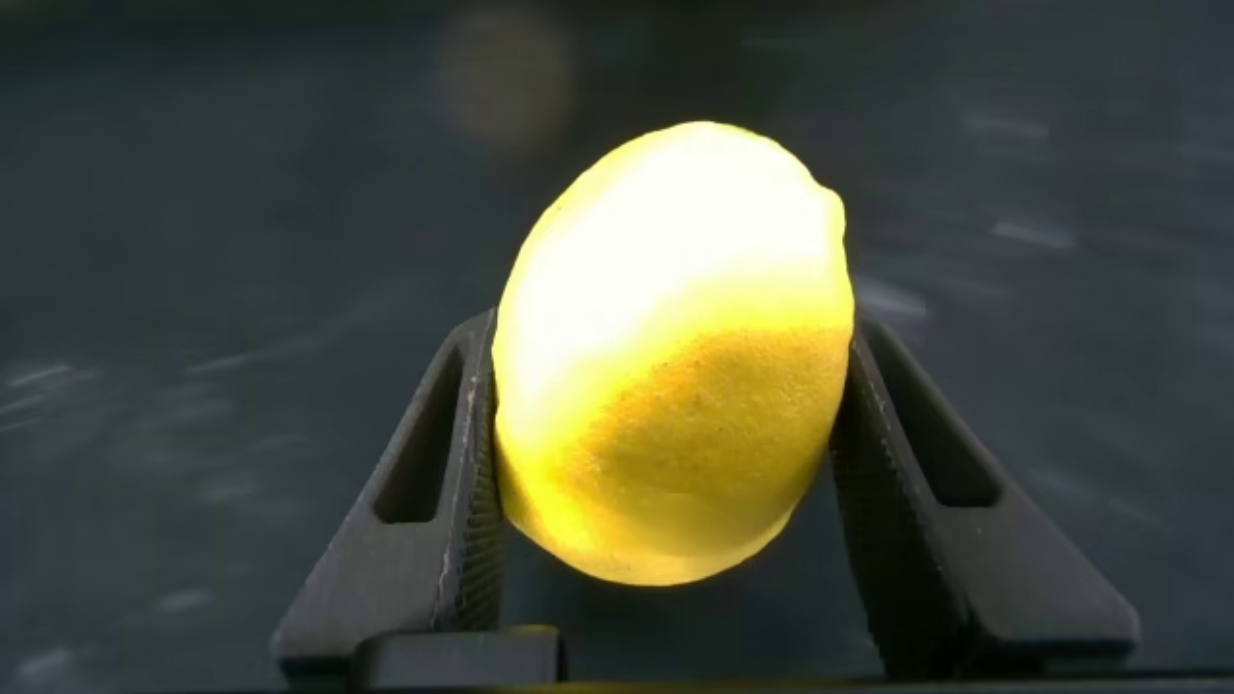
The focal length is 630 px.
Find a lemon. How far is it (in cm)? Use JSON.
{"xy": [675, 311], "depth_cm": 7.8}
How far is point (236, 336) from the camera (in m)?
0.167
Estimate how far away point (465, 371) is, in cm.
9.7
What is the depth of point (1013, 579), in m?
0.065
